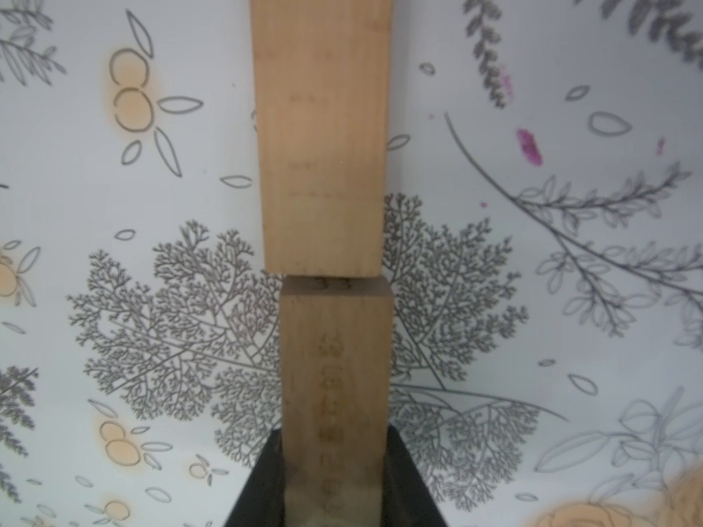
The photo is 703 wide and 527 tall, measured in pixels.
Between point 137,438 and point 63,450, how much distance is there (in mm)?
27

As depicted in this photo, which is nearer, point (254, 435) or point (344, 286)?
point (344, 286)

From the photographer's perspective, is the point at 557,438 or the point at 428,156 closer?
the point at 428,156

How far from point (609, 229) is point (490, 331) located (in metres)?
0.034

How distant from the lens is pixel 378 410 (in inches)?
3.10

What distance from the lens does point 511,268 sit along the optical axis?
0.283ft

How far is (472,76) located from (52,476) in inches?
6.62

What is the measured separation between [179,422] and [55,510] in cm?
6.3

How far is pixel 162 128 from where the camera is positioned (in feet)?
0.255

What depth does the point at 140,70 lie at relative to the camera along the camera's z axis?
0.243 feet

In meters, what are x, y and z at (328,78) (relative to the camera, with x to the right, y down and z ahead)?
(-0.004, -0.031, 0.061)

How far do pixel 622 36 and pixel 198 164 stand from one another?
0.309 ft

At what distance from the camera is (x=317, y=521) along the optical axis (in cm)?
8.4

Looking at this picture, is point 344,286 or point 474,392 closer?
point 344,286

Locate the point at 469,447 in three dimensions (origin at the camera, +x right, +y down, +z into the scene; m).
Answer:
(0.033, 0.049, 0.102)

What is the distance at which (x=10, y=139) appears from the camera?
0.259ft

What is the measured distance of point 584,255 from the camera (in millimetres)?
85

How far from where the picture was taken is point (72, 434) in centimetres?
10.5

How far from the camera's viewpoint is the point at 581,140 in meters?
0.077

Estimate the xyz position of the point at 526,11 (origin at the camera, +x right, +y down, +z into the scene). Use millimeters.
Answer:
(35, -48, 70)

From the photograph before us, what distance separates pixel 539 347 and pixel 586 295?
0.016 metres
